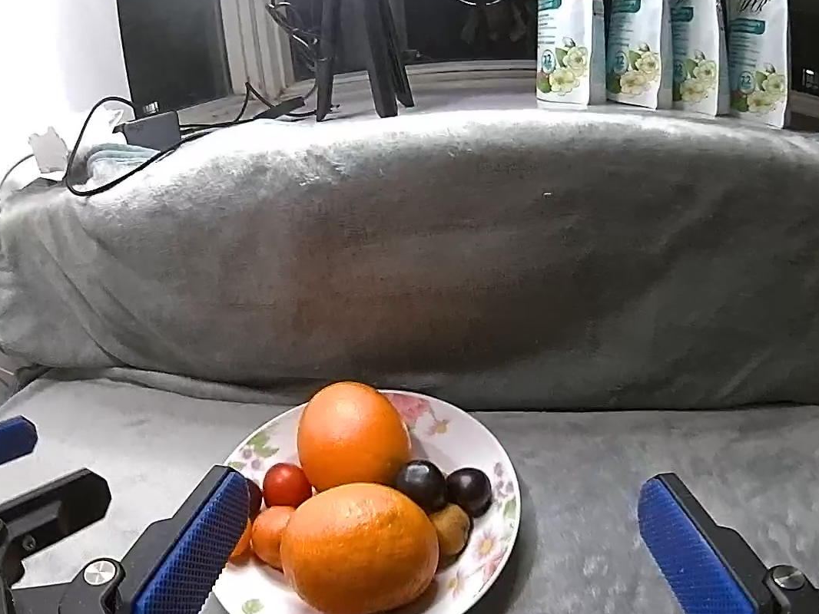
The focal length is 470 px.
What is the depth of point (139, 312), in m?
0.331
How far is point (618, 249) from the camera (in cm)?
25.6
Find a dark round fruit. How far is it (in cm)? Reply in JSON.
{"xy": [418, 480], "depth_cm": 22.9}
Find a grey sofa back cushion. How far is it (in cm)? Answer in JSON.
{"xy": [512, 258], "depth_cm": 26.7}
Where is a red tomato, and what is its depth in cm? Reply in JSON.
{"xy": [285, 486], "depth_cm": 25.0}
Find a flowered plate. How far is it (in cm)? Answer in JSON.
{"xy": [251, 591], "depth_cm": 20.5}
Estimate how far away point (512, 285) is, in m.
0.276
